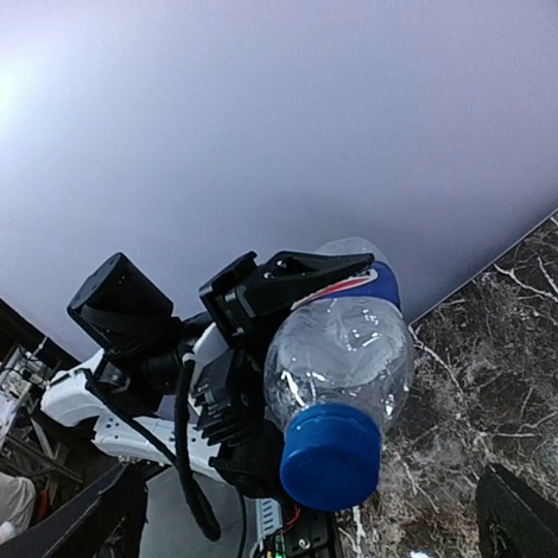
Input: what depth is the bottle at pixel <340, 355> at
I need it in mm. Number only.
Output: 149
Input: Left or right: where is the bottle at pixel <340, 355> relative to the jaws?
Output: right
